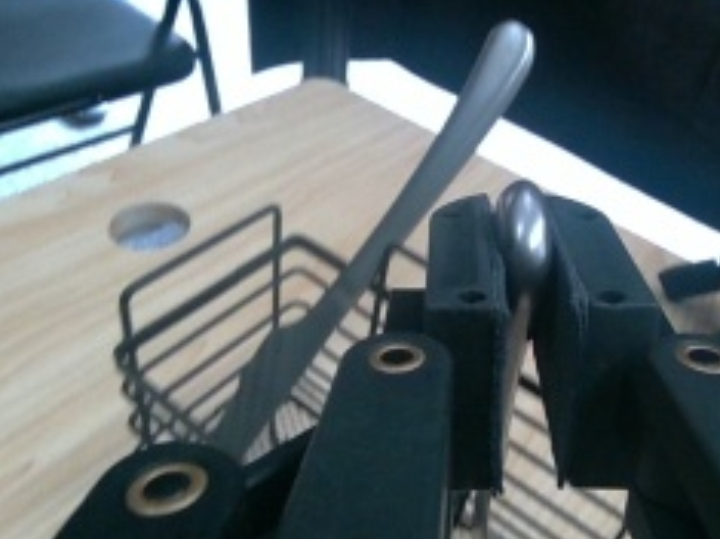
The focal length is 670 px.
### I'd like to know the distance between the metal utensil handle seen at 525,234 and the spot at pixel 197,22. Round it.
roughly 107 cm

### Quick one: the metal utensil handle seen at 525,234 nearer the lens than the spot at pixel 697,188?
yes

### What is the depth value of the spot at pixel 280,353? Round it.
roughly 25 cm

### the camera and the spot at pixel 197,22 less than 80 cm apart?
no

